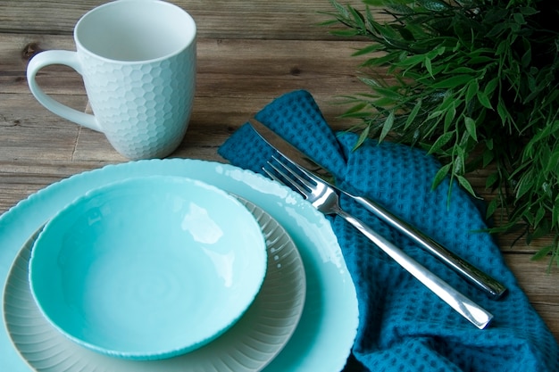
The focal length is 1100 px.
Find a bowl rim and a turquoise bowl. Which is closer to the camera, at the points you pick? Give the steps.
Bowl rim: pixel (179, 346), depth: about 64.7 cm
Turquoise bowl: pixel (147, 267), depth: about 73.1 cm
Depths: 64.7 < 73.1
Answer: bowl rim
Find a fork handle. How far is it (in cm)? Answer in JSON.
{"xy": [424, 276], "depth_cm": 74.1}
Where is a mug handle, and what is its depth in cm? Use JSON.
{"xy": [50, 101], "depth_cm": 84.6}
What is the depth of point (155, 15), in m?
0.876
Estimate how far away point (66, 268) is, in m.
0.711
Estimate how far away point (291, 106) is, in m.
0.890
